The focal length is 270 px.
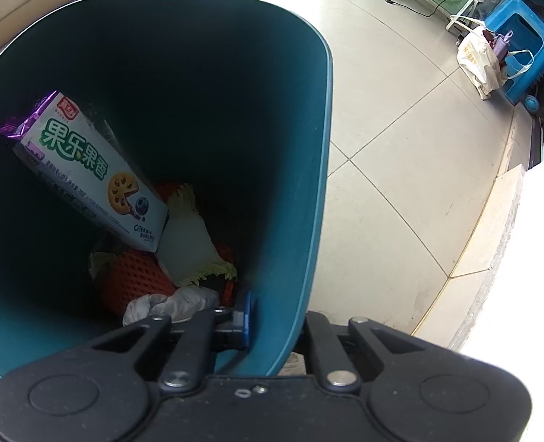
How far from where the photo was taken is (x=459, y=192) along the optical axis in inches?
19.37

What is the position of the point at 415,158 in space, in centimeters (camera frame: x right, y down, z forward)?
(28.7, -12.7, 49.1)

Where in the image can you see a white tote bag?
(480, 66)

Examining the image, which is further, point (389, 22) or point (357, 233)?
point (389, 22)

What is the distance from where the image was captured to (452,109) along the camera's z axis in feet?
1.937

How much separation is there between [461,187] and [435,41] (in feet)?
2.157

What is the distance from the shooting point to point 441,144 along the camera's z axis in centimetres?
52.7

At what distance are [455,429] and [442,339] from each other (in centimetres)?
40.5

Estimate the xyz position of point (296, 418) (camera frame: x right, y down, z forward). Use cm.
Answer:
(0.5, 3.8, 4.3)

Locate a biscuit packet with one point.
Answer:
(92, 170)

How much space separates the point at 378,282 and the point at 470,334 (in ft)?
0.552

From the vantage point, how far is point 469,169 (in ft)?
1.724

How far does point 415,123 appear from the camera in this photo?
0.527m

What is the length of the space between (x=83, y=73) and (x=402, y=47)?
828 mm

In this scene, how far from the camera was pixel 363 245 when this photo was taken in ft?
1.339

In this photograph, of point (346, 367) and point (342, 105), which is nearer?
point (346, 367)

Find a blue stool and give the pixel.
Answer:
[524,36]

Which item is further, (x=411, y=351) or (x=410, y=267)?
(x=410, y=267)

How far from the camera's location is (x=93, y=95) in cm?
17.0

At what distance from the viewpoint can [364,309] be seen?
14.86 inches

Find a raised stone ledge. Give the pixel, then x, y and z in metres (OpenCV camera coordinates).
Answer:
(491, 248), at (0.418, 0.044, 0.404)
